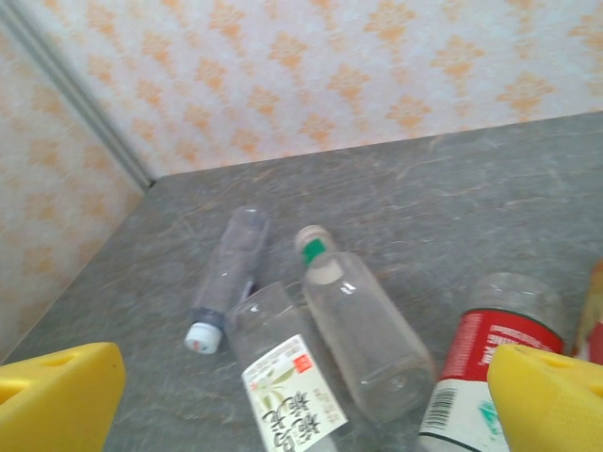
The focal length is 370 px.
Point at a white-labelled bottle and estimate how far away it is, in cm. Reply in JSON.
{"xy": [383, 362], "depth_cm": 24.3}
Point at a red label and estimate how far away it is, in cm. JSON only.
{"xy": [484, 329], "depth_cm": 23.9}
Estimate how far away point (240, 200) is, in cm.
58.2
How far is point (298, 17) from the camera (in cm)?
47.2
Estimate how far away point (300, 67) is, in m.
0.519
